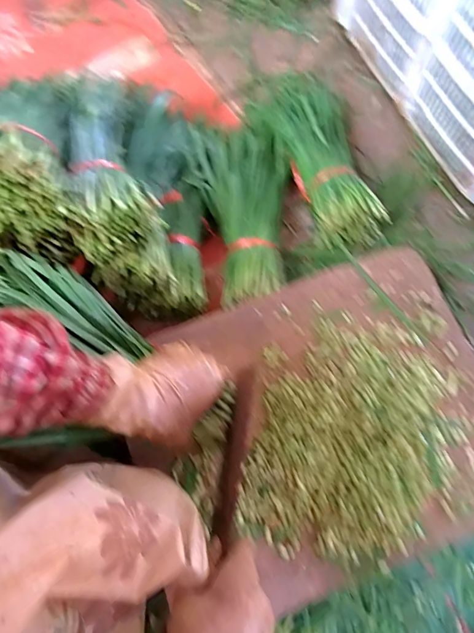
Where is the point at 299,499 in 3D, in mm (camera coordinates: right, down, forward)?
(68, 199, 413)

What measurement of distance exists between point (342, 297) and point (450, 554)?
403 millimetres

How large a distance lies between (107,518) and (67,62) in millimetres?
958

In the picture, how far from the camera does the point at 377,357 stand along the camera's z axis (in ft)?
1.503

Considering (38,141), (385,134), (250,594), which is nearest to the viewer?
(250,594)

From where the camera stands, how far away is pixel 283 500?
1.361ft

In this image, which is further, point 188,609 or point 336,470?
point 336,470

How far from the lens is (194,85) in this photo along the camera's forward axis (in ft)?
2.471

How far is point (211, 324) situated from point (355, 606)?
0.439m

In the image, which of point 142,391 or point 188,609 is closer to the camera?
point 188,609

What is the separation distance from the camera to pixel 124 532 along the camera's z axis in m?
0.246

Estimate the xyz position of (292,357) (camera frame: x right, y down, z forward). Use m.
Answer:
(0.068, 0.050, 0.463)

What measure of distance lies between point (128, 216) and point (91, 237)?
0.053 metres

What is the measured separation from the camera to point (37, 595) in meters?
0.189

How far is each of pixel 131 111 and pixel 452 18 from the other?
1.622ft

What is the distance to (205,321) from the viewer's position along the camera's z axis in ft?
1.550

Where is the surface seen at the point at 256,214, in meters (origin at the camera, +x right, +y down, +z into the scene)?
(0.032, -0.164, 0.609)

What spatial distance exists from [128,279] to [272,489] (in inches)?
12.83

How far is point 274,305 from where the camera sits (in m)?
0.481

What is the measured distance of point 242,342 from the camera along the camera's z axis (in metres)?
0.464

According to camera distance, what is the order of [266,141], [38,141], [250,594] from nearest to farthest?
[250,594] → [38,141] → [266,141]

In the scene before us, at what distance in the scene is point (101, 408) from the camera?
0.295 m

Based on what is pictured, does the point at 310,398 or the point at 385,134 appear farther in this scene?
the point at 385,134
